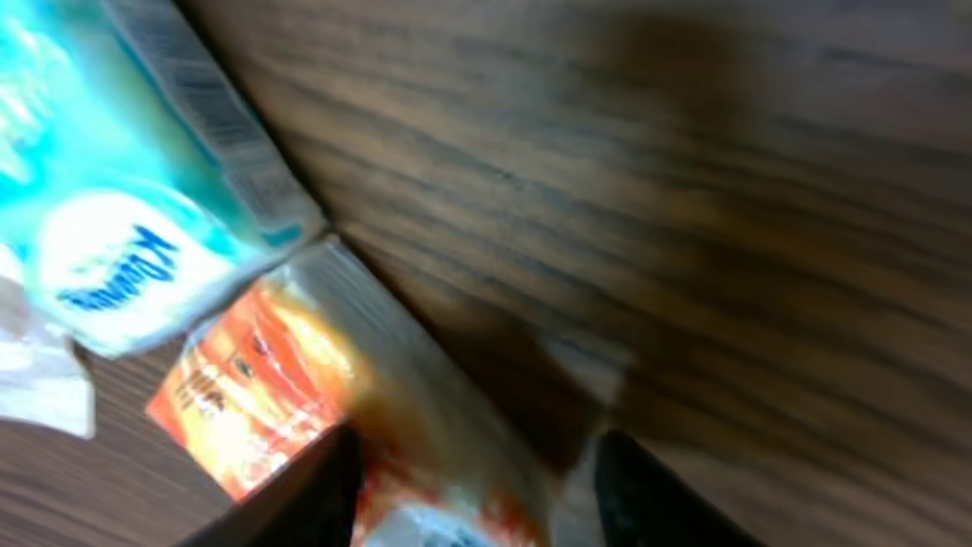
Prompt: To end up at the orange-and-white snack packet at (x=315, y=359), should the teal packet at (x=157, y=205) be nudged left or right?
Response: right

Prompt: Assuming the teal packet at (x=157, y=205) stays put, should the orange-and-white snack packet at (x=315, y=359) be carried down or up in the picture to reach it?
Response: up

